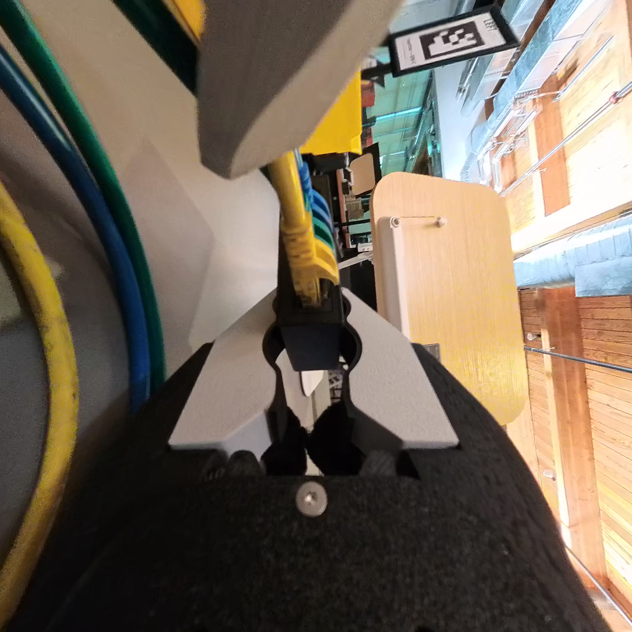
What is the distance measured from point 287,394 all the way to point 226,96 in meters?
0.281

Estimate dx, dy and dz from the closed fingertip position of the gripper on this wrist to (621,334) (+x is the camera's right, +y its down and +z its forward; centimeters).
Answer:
(332.4, 21.4, 273.3)

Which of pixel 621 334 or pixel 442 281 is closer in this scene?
pixel 442 281

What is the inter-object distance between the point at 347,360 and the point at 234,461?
2.35 inches

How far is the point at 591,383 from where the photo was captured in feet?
11.016

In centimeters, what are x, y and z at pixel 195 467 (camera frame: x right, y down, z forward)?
(-2.6, 3.3, 5.8)

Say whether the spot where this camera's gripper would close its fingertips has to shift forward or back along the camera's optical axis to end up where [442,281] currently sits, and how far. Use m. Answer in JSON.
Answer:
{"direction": "forward", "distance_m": 0.195}

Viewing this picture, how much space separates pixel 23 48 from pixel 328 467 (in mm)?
137

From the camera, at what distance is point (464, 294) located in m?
0.359

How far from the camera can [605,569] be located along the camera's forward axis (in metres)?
3.397

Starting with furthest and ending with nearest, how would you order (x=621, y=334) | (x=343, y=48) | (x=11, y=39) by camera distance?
(x=621, y=334)
(x=11, y=39)
(x=343, y=48)

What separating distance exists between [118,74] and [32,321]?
107 millimetres

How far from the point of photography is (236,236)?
202 millimetres

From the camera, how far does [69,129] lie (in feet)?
0.241

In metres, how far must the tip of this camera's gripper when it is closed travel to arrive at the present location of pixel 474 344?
0.305

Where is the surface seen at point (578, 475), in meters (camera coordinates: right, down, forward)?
(3.416, 2.071, 3.450)

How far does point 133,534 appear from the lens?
4.5 centimetres

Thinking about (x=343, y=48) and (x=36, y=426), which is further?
(x=36, y=426)

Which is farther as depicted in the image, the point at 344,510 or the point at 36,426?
the point at 36,426

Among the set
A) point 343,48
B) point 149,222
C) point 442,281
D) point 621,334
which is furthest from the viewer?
point 621,334

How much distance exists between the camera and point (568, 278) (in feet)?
7.980

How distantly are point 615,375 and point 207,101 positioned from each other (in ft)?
15.046

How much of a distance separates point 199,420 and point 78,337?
0.171 feet

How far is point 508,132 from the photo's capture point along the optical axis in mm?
3880

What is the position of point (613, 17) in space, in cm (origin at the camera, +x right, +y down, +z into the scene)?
(264.0, -265.2, 235.4)

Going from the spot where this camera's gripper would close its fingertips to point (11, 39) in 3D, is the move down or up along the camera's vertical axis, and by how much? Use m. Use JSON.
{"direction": "up", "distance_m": 0.045}

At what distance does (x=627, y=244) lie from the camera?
1.848 metres
